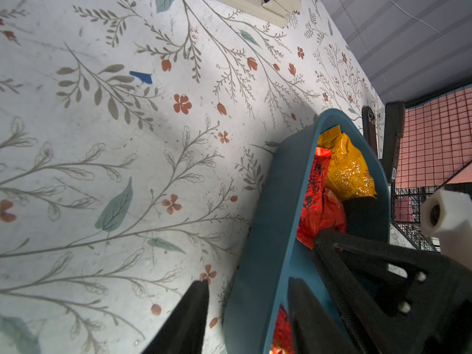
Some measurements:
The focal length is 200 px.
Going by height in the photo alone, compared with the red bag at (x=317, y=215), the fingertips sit lower.
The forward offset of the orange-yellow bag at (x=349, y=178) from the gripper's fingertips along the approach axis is 0.137 m.
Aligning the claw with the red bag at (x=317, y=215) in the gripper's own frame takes 0.065 m to the right and 0.022 m down.
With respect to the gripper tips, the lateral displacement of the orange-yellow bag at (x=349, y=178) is 0.118 m to the right.
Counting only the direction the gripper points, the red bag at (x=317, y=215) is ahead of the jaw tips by 0.083 m.
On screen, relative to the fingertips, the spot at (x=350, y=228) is higher.
